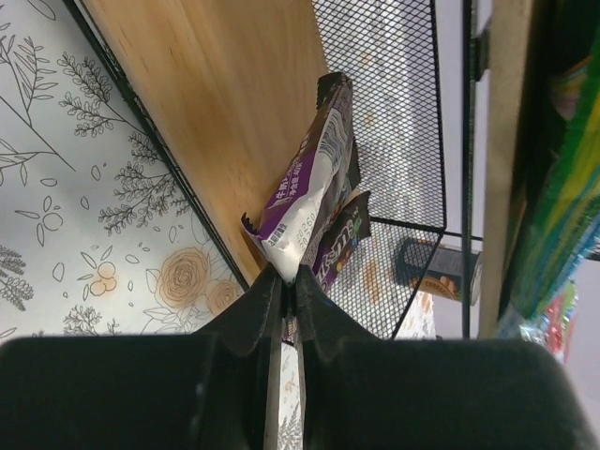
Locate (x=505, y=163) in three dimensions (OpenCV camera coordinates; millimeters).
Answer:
(60, -18, 102)

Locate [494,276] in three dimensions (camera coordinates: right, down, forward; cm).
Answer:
(7.2, 1.7, 12.9)

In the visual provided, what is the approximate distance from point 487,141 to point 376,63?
31.5cm

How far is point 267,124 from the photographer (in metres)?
0.243

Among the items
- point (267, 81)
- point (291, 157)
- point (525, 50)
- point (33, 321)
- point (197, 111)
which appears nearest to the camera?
point (525, 50)

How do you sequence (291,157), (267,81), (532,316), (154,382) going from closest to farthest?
(154,382), (532,316), (267,81), (291,157)

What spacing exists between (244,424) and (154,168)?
0.543 ft

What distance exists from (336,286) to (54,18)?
323mm

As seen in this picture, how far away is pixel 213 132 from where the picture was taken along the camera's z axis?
0.683 ft

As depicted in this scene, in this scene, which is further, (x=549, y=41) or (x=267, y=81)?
(x=267, y=81)

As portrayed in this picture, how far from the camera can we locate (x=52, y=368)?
0.032m

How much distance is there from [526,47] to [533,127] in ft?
0.101

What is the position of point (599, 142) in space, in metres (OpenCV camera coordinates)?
(0.076, -0.021, 0.089)

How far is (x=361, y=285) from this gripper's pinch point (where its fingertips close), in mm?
315

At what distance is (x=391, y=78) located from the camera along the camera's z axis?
412 millimetres

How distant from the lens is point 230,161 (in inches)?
8.77

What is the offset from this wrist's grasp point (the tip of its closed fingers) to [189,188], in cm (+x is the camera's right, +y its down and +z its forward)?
(-5.9, -4.1, 6.8)

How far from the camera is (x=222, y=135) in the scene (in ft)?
0.701

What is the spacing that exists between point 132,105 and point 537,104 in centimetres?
17.0

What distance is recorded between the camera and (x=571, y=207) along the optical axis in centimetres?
10.1

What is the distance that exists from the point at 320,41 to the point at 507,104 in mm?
208

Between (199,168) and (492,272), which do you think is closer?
(492,272)

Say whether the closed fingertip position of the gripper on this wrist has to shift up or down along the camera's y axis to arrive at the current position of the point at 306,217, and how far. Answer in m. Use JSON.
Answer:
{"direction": "up", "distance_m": 0.022}

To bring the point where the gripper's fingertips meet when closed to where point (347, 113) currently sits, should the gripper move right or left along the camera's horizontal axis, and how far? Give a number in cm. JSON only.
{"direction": "right", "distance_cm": 2.7}

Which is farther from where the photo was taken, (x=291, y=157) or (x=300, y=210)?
(x=291, y=157)

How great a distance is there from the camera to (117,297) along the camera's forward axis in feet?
0.644

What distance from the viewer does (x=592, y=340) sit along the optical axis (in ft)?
1.970
